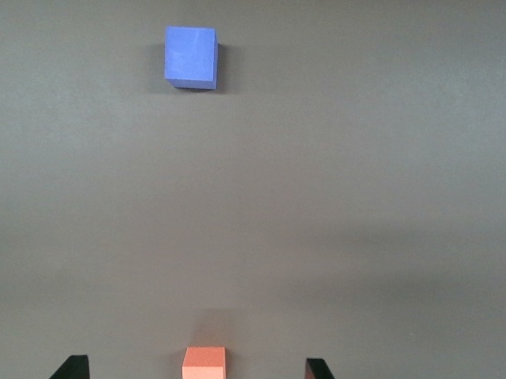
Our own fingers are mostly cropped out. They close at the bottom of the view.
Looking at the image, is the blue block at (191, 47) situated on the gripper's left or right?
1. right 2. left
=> 2
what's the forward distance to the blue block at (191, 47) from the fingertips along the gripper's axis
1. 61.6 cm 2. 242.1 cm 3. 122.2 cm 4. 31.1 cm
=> 4
